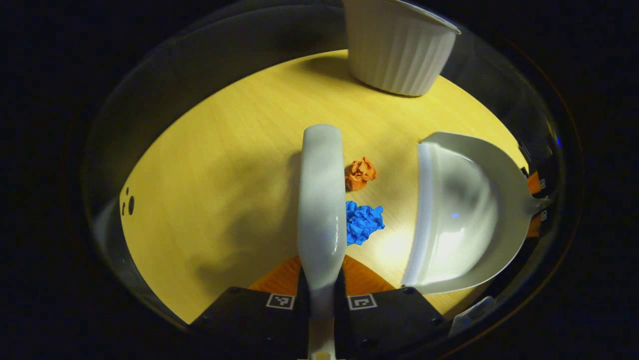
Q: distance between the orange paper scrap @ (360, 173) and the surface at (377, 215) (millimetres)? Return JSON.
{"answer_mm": 50}

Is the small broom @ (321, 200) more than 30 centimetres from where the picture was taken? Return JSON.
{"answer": false}

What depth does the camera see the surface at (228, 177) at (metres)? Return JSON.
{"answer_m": 0.178}

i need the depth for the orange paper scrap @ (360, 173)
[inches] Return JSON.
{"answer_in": 6.2}

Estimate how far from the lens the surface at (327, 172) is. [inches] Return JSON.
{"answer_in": 4.9}

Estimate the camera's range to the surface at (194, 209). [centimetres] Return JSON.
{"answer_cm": 16.5}

